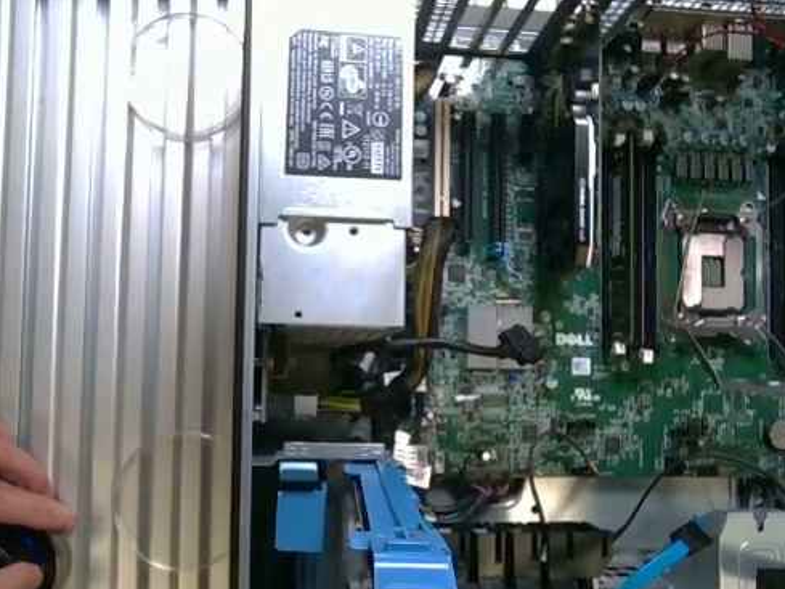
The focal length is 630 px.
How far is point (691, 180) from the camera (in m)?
0.440
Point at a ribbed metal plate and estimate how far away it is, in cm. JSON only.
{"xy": [56, 284], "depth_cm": 42.6}
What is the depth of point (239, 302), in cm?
26.6
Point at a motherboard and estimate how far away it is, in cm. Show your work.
Position in the image: (681, 324)
Endpoints: (623, 51), (634, 476)
Size in the image = sqrt((634 - 623)^2 + (476 - 51)^2) = 425 px
Actual size: about 29.5 cm
Distance from the camera = focal length * actual size / size in the image = 630 * 29.5 / 425 = 43.7 cm
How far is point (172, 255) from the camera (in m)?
0.434
